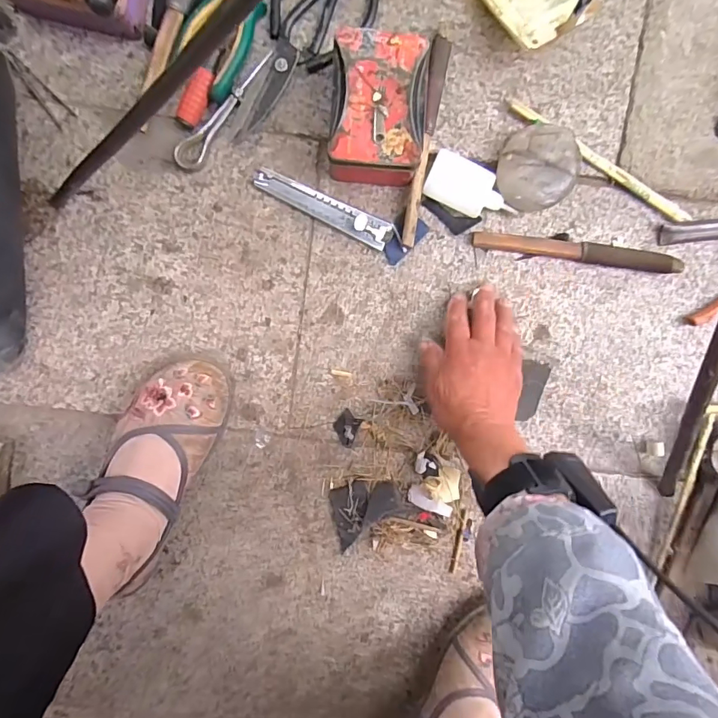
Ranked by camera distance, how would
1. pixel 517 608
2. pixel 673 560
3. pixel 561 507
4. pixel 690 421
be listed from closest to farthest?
pixel 517 608, pixel 561 507, pixel 690 421, pixel 673 560

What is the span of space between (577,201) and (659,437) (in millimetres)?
265

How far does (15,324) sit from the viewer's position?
43.0 cm

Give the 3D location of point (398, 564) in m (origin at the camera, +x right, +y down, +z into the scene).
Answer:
(0.042, 0.216, 0.474)

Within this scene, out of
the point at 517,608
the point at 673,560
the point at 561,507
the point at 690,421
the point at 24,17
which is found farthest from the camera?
the point at 673,560

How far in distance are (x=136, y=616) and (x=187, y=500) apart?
13.3 centimetres

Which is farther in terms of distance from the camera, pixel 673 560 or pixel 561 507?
pixel 673 560

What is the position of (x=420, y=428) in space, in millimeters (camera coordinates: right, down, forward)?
(65, 74, 473)

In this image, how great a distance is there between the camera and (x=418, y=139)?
1.277 feet

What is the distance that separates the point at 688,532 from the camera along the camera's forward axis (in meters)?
0.48

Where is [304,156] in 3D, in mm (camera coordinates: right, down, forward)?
(-55, -203, 452)

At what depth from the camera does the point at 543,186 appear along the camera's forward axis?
0.43 metres

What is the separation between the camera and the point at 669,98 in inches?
17.93

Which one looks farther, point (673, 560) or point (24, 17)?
point (673, 560)

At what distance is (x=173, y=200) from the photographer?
1.477 ft

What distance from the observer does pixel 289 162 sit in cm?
45.3

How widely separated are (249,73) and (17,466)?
18.18 inches

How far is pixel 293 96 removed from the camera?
44.4 centimetres

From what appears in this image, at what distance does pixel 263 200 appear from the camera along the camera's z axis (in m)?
0.45

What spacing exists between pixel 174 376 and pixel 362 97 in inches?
11.80

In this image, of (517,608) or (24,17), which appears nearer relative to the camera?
(517,608)

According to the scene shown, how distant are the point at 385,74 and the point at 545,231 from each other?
0.722ft

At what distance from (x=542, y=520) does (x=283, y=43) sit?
0.47 metres
